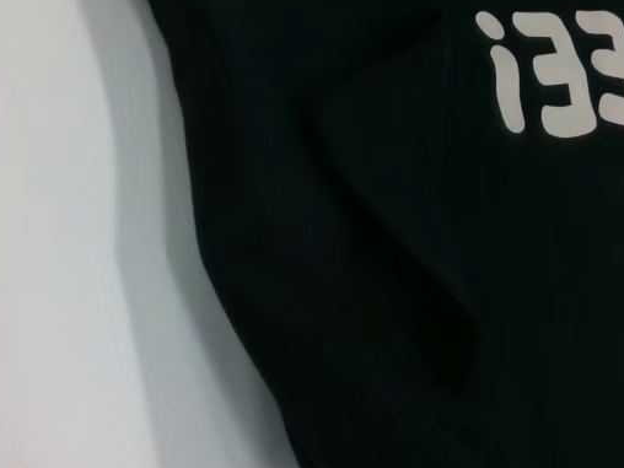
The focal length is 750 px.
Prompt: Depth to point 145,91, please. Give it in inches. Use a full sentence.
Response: Point 145,91 lies at roughly 8.3 inches from the camera.

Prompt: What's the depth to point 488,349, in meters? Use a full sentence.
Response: Point 488,349 lies at roughly 0.243 meters from the camera.

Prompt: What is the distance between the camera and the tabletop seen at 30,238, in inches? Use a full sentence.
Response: In camera coordinates, the tabletop seen at 30,238 has a depth of 7.2 inches.

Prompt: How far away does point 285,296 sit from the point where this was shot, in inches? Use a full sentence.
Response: Looking through the camera, point 285,296 is about 7.9 inches away.

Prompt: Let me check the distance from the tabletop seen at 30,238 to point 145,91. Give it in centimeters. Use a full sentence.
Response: The Euclidean distance from the tabletop seen at 30,238 to point 145,91 measures 5.4 centimeters.

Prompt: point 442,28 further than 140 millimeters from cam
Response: Yes

